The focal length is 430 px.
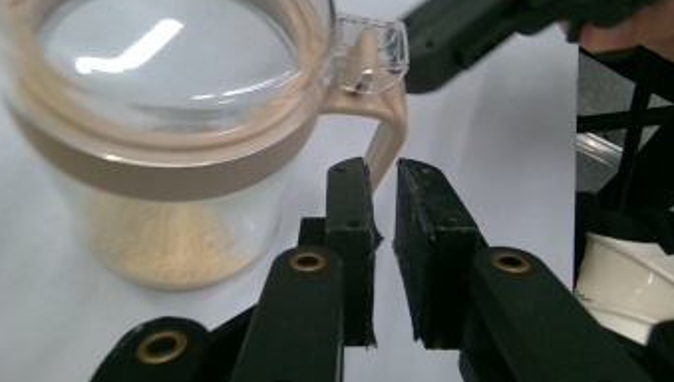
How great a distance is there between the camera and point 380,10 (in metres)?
0.28

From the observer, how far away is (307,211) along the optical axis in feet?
0.64

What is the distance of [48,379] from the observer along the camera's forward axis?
0.14 m

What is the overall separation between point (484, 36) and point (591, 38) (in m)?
0.05

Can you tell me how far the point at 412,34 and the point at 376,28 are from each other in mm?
17

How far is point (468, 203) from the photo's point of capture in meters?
0.22

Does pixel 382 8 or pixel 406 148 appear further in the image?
pixel 382 8

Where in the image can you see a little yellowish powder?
(169, 243)

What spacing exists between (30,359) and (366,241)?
0.13 metres

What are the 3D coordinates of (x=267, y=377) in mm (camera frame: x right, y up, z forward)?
(-8, -22, 50)

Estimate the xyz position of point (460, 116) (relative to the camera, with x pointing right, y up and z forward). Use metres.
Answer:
(0.072, 0.044, 0.251)

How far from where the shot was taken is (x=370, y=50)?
124mm

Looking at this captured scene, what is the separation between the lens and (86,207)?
0.17 metres

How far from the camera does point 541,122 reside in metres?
0.27

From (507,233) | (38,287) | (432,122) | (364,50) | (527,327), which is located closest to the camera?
(527,327)

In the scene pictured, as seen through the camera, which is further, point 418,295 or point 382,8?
point 382,8

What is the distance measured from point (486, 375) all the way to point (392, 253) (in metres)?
0.13

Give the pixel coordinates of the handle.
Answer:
(382,134)

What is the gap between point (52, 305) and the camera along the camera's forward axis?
5.91 inches
